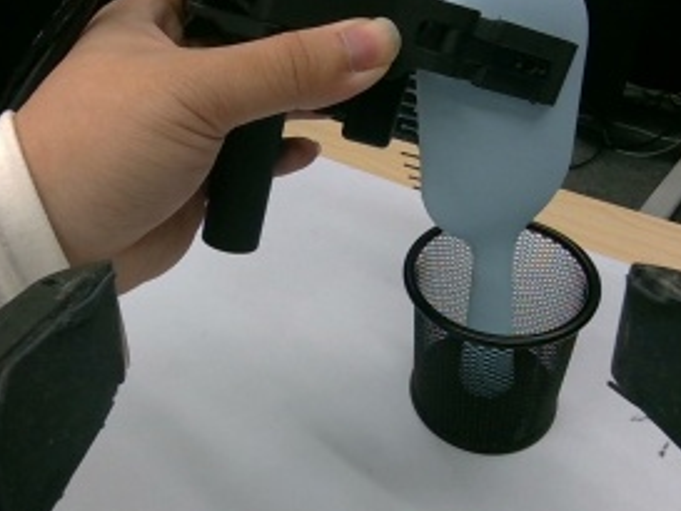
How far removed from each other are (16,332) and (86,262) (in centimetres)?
10.7

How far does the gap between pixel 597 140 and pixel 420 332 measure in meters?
1.677

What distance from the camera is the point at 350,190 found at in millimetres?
499

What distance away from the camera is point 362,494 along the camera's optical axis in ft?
0.931

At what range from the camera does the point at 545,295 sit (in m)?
0.292

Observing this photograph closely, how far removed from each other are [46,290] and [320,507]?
242 millimetres

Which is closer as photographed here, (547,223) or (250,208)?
(250,208)

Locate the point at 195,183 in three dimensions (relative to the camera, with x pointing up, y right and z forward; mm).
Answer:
(22, -45, 166)

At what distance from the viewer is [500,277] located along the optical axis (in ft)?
0.850

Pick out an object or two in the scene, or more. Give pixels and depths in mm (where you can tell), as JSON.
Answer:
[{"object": "hairbrush", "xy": [502, 100], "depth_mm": 207}, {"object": "mesh cup", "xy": [502, 342]}]

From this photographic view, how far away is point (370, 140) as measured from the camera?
200mm

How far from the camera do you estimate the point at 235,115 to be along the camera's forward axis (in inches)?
6.15

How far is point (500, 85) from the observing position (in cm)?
19.5

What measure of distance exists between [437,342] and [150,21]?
0.593ft

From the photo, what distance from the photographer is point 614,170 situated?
1.587 metres

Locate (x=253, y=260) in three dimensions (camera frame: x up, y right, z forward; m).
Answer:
(-0.004, -0.070, 0.434)

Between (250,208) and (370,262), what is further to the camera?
(370,262)
